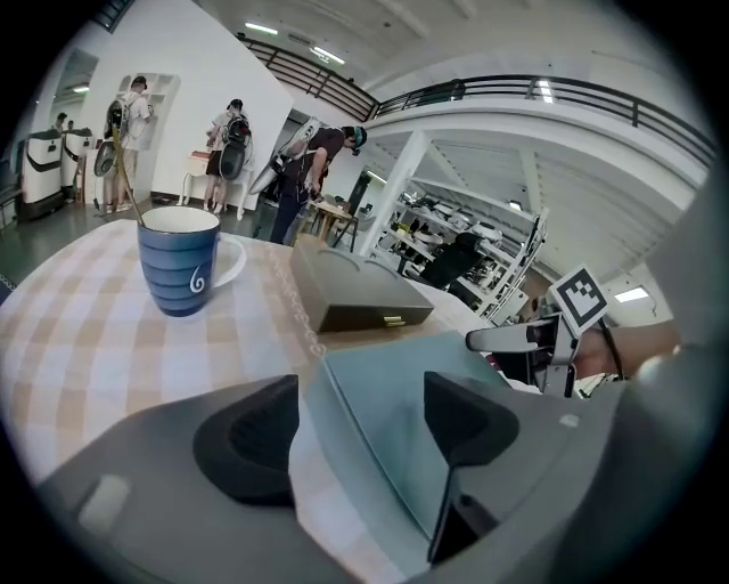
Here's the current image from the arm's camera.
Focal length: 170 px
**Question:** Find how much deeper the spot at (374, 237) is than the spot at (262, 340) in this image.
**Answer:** It's 2.60 m farther away.

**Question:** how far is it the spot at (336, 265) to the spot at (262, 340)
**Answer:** Close to 0.16 m.

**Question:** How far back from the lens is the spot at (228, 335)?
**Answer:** The spot at (228, 335) sits about 0.14 m away.

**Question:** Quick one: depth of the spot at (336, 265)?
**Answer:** It's about 0.28 m away.

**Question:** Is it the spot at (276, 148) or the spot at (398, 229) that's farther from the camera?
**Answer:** the spot at (276, 148)

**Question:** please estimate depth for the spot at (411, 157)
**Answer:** The depth is 2.17 m.

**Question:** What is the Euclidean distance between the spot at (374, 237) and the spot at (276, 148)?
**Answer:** They're about 3.78 m apart.

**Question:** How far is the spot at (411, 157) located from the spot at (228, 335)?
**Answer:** Around 3.00 m.

